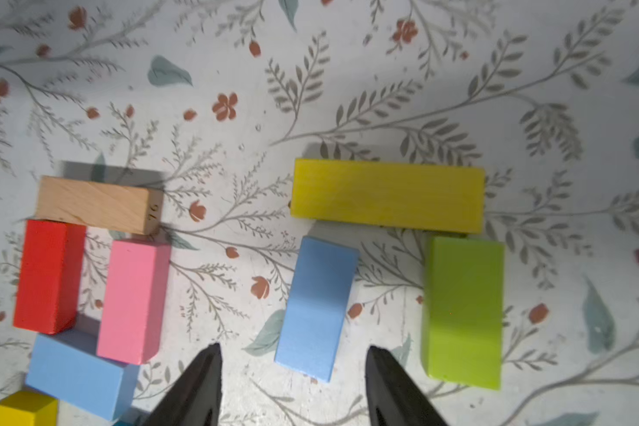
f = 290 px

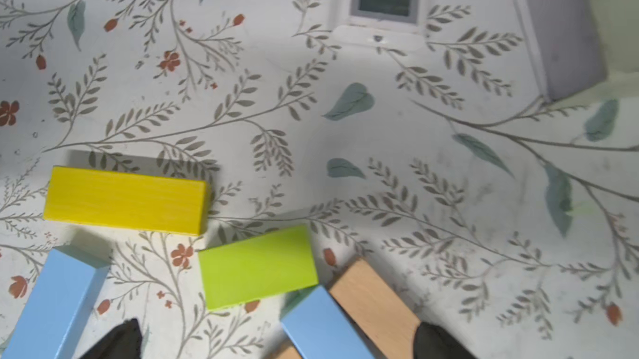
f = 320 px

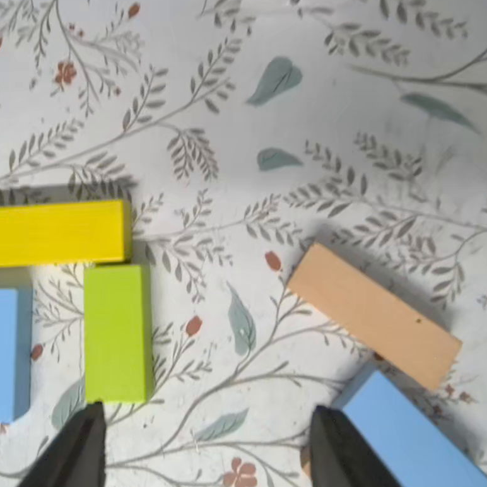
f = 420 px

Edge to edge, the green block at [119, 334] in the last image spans 1.3in.
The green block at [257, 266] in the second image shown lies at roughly 6.7in from the camera.
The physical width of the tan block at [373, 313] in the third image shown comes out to 1.0in.
